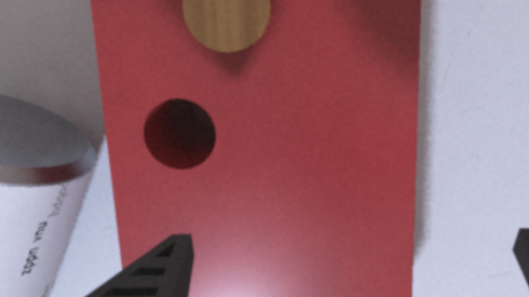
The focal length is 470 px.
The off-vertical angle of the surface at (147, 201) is 90 degrees.
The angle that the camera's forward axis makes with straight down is 15 degrees.
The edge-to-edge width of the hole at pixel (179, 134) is 22mm.
